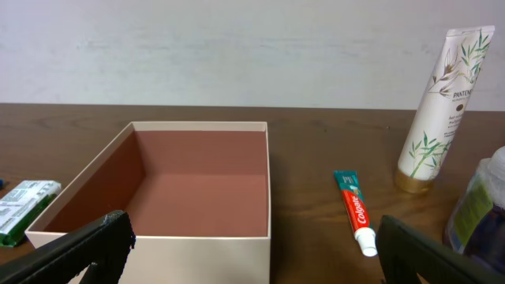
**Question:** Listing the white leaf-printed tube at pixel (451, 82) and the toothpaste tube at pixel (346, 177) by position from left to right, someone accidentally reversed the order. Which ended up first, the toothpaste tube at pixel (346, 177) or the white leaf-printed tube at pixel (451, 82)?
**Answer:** the white leaf-printed tube

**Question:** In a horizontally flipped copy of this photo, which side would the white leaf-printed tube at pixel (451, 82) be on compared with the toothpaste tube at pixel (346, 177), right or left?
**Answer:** left

